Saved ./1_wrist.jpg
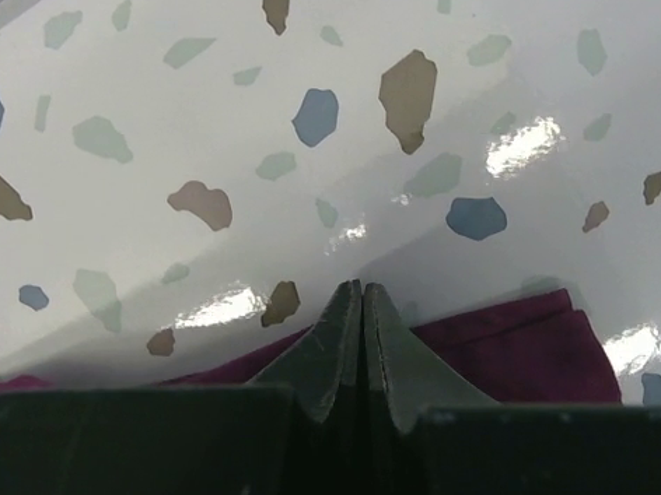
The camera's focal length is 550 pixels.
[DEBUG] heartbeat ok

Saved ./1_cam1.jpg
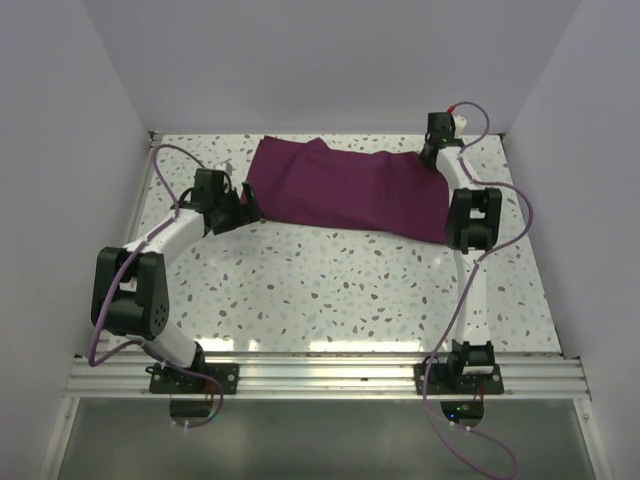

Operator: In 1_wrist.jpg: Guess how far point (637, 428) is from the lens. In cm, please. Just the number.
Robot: 3.1
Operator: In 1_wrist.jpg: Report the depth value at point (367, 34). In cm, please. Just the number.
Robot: 14.6
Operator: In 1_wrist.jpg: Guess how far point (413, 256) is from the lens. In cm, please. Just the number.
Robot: 15.0
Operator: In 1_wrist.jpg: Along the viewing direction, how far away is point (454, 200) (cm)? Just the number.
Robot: 14.7
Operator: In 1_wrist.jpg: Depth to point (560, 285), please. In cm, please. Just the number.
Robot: 14.4
